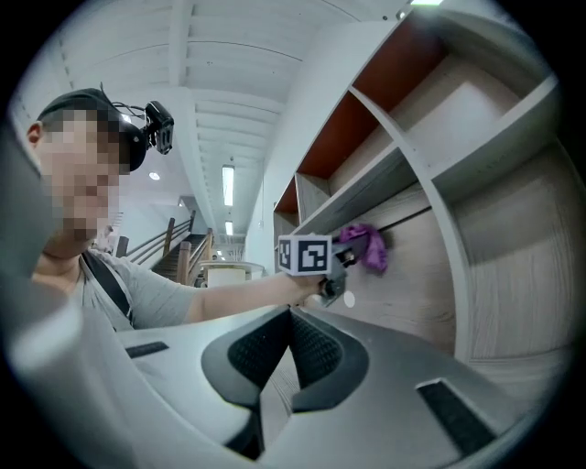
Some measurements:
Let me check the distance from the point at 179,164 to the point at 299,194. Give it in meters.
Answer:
It's about 3.783 m.
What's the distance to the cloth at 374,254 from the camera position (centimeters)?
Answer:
27.8 cm.
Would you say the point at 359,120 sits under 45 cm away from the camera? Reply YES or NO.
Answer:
YES
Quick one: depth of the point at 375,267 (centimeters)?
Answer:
Its depth is about 29.9 cm.
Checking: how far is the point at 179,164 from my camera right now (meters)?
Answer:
2.529 m.
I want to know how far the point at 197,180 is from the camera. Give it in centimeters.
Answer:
217.7 cm from the camera.
